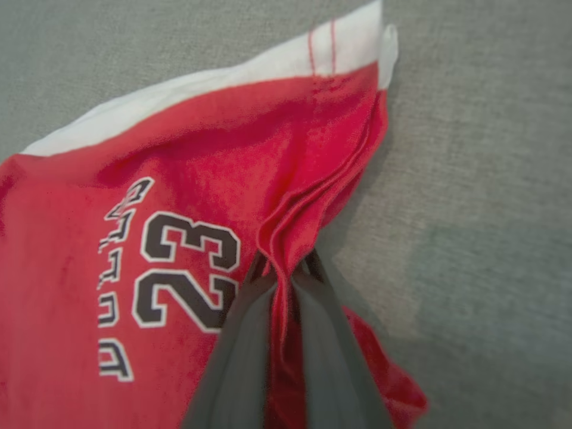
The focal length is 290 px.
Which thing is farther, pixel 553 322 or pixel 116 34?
pixel 116 34

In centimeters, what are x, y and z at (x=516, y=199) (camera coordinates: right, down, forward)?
(6.5, -0.4, 8.3)

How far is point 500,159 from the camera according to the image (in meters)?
0.09

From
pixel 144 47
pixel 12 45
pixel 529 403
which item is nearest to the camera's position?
pixel 529 403

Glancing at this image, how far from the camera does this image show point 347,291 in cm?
9.4

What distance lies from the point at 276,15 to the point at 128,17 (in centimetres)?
9.7

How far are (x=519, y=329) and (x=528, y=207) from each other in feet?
0.11

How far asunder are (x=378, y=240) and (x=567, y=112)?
0.07 metres

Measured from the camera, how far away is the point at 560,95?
84 mm

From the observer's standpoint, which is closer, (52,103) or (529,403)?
(529,403)

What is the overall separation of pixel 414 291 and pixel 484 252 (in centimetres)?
2.2

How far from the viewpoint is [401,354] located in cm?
8.6

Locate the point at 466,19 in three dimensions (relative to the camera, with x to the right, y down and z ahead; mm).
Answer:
(61, -66, 98)

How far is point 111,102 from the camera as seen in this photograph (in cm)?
14.5

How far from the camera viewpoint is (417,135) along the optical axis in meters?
0.10

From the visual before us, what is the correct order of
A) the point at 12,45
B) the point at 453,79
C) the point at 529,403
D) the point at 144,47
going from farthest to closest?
1. the point at 12,45
2. the point at 144,47
3. the point at 453,79
4. the point at 529,403

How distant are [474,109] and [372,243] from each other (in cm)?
5.2

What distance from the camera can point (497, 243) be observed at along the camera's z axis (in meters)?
0.08

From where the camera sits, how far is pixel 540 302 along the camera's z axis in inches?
3.04

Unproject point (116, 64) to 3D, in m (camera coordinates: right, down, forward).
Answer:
(-0.092, -0.082, 0.154)

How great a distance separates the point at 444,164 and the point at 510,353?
0.06m

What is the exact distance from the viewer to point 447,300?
0.08 metres

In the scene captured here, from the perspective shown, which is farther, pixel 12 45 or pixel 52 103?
pixel 12 45
